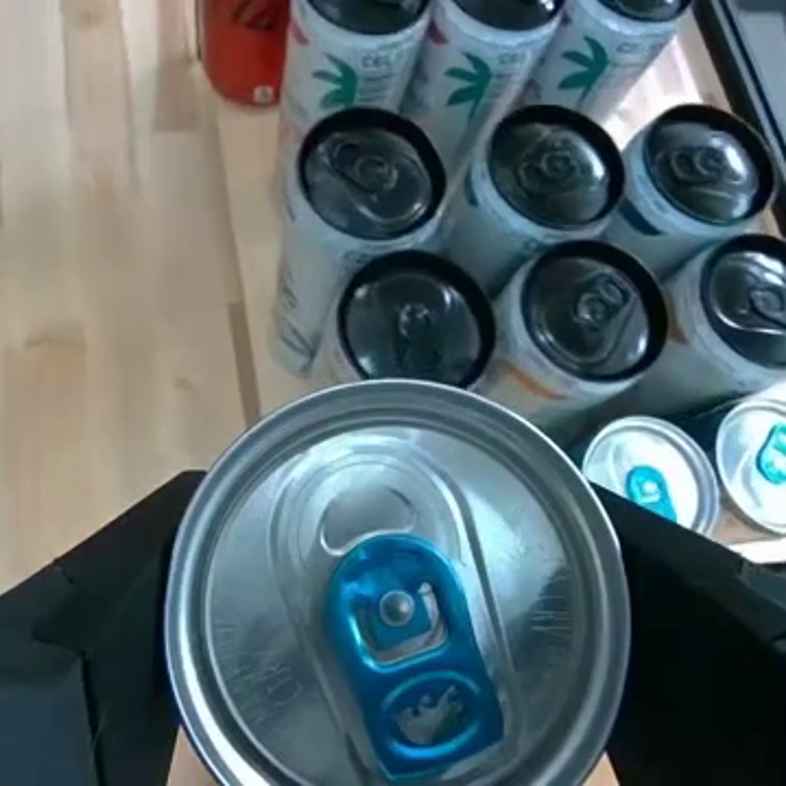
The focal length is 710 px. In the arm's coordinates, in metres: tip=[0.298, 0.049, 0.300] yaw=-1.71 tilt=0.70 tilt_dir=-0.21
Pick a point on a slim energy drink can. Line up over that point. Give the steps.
Slim energy drink can: pixel (363, 182)
Spot straight below the gripper: (388, 511)
Offset right in the picture ≈ 0.010 m, after correcting for the viewing angle (in raw pixels, the point is left of the landing spot)
Offset up in the picture ≈ 0.133 m
Picture right, in the arm's axes = (cos(yaw), sin(yaw)) = (cos(-1.71), sin(-1.71)) = (-0.139, -0.990)
Picture up, in the arm's axes = (-sin(yaw), cos(yaw)) = (0.990, -0.139)
Move = offset right * picture right + offset up * picture up = 0.010 * (-0.139, -0.990) + 0.133 * (0.990, -0.139) = (0.130, -0.028) m
Goal = tip + move = (0.298, 0.049) + (0.130, -0.028) = (0.428, 0.021) m
Length of the move = sqrt(0.130^2 + (-0.028)^2) = 0.133 m
Lined up before moving (within 0.02 m)? 0.133 >= 0.02, so no
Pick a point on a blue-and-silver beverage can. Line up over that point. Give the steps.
Blue-and-silver beverage can: pixel (699, 195)
Spot straight below the gripper: (388, 511)
Offset right in the picture ≈ 0.139 m
Offset up in the picture ≈ 0.140 m
Picture right, in the arm's axes = (cos(yaw), sin(yaw)) = (cos(-1.71), sin(-1.71)) = (-0.139, -0.990)
Picture up, in the arm's axes = (-sin(yaw), cos(yaw)) = (0.990, -0.139)
Move = offset right * picture right + offset up * picture up = 0.139 * (-0.139, -0.990) + 0.140 * (0.990, -0.139) = (0.119, -0.157) m
Goal = tip + move = (0.298, 0.049) + (0.119, -0.157) = (0.417, -0.108) m
Length of the move = sqrt(0.119^2 + (-0.157)^2) = 0.197 m
Lined up before moving (within 0.02 m)? 0.197 >= 0.02, so no
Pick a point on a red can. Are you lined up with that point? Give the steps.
Red can: pixel (228, 42)
Spot straight below the gripper: (388, 511)
Offset right in the picture ≈ -0.051 m
Offset up in the picture ≈ 0.292 m
Picture right, in the arm's axes = (cos(yaw), sin(yaw)) = (cos(-1.71), sin(-1.71)) = (-0.139, -0.990)
Picture up, in the arm's axes = (-sin(yaw), cos(yaw)) = (0.990, -0.139)
Move = offset right * picture right + offset up * picture up = -0.051 * (-0.139, -0.990) + 0.292 * (0.990, -0.139) = (0.296, 0.010) m
Goal = tip + move = (0.298, 0.049) + (0.296, 0.010) = (0.594, 0.059) m
Length of the move = sqrt(0.296^2 + 0.010^2) = 0.296 m
Lined up (within 0.02 m)? 0.296 >= 0.02, so no
